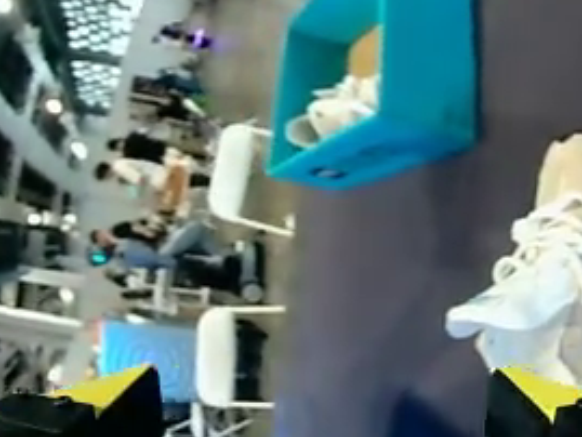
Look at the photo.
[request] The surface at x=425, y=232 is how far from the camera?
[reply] Roughly 0.57 m.
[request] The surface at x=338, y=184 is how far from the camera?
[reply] Roughly 0.78 m.
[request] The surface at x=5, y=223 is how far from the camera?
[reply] Roughly 6.21 m.
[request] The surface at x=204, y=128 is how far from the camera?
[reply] Roughly 5.11 m.
